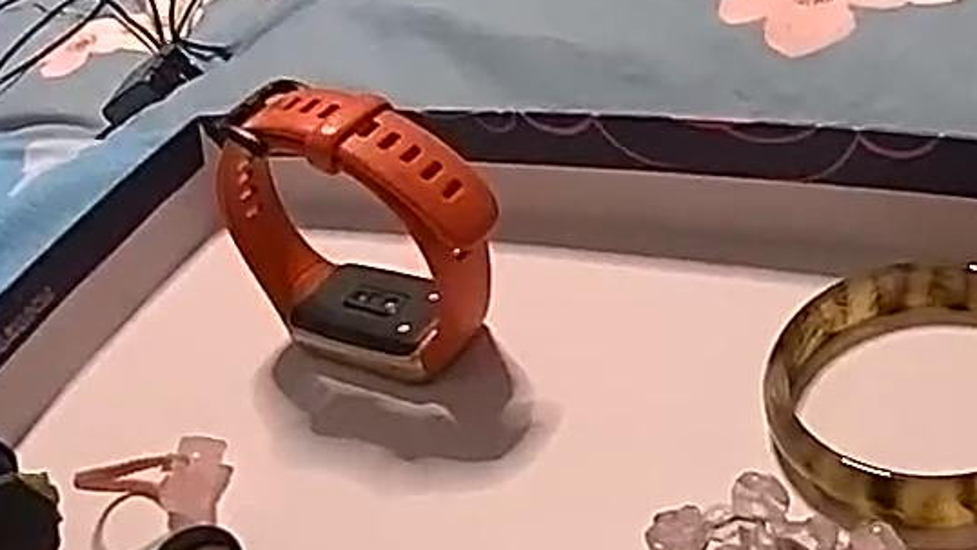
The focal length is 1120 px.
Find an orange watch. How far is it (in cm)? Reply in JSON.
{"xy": [384, 318], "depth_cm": 23.6}
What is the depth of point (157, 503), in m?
0.225
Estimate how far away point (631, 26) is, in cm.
45.7
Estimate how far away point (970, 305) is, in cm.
21.6
